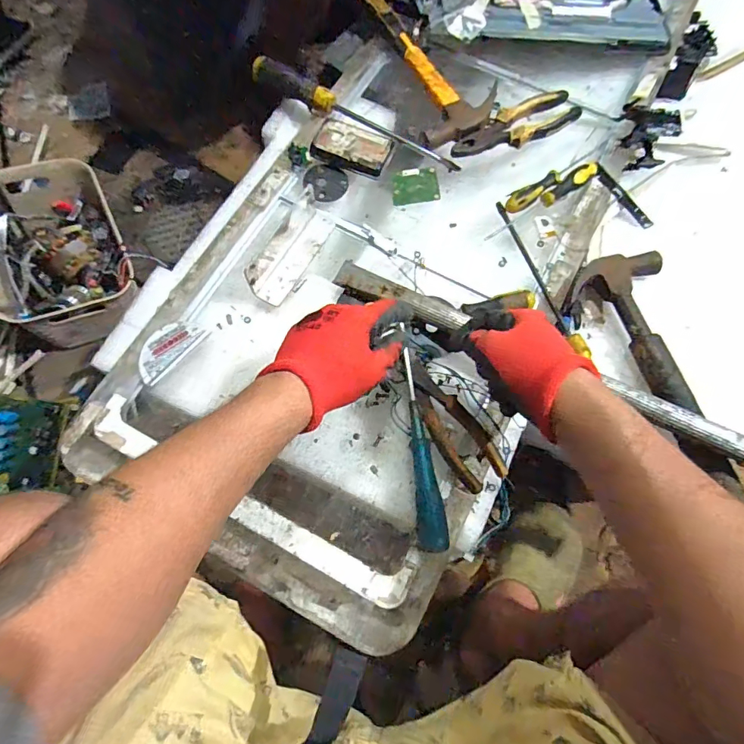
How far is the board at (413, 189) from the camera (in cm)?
56.4
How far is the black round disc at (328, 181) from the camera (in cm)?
56.5
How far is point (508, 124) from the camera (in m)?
0.580
